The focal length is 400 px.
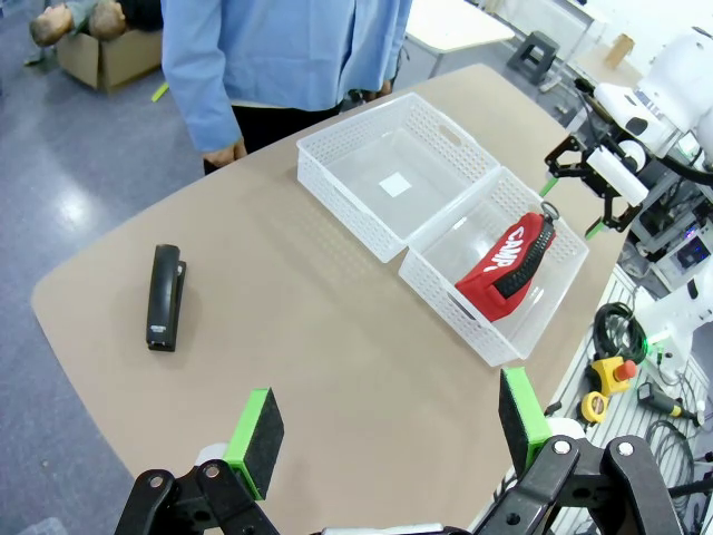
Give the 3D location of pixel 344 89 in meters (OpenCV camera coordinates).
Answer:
(-0.026, -0.361, 0.739)

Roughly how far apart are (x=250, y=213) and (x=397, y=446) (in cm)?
36.9

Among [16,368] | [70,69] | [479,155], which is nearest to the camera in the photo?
[479,155]

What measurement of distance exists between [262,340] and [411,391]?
0.197 m

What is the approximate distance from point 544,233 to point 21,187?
2.033 metres

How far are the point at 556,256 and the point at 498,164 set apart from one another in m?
0.197

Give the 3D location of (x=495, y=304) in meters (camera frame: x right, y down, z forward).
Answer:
(0.182, 0.041, 0.514)

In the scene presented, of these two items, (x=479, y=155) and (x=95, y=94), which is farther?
(x=95, y=94)

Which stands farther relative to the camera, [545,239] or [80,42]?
[80,42]

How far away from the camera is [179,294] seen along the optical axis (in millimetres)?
463

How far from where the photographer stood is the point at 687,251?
1.972 meters

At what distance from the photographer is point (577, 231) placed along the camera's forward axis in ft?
2.486

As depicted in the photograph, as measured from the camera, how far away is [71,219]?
1.389m

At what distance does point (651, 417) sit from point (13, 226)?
7.600 ft

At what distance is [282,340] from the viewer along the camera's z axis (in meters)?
0.481

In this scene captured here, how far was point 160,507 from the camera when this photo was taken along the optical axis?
0.259 ft

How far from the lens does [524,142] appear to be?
2.829 feet

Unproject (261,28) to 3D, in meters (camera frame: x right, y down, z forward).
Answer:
(-0.151, -0.382, 0.538)

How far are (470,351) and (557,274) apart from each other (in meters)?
0.238

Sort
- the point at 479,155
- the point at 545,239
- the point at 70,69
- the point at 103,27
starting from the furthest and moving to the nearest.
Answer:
the point at 70,69 → the point at 103,27 → the point at 479,155 → the point at 545,239

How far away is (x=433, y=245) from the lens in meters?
0.620

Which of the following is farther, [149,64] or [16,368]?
[149,64]

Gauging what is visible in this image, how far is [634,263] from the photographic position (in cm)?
209.7
